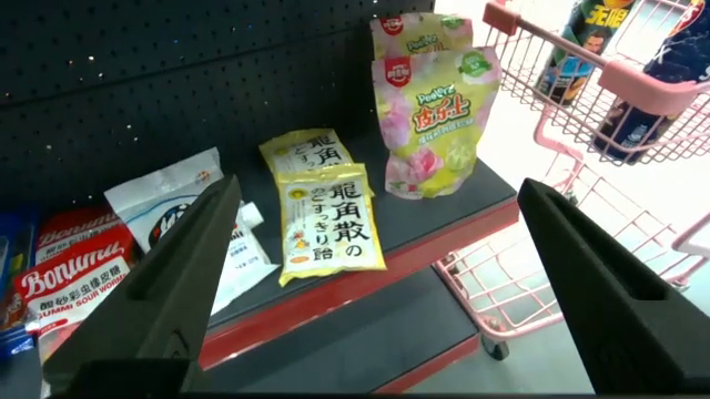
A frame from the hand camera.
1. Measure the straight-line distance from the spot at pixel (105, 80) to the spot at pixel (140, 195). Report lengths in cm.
Around 15.1 centimeters.
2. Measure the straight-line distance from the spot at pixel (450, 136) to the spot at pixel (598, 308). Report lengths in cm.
Around 43.9 centimeters.
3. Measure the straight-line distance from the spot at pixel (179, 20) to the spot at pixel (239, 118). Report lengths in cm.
Around 15.9 centimeters.
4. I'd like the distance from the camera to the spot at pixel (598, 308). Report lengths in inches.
3.4 inches from the camera.
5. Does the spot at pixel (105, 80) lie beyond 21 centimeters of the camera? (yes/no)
yes
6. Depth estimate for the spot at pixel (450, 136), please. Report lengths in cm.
About 50.3 centimeters.
